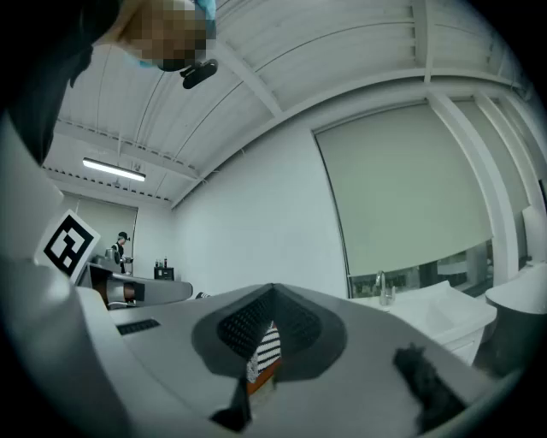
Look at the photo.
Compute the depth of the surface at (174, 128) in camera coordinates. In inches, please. 50.3 in
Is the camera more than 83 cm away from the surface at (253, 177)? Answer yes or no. yes
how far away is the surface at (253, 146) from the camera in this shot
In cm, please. 167.8 cm
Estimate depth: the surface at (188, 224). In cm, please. 245.8 cm
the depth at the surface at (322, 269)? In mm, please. 929 mm
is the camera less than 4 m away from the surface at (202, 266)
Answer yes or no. yes
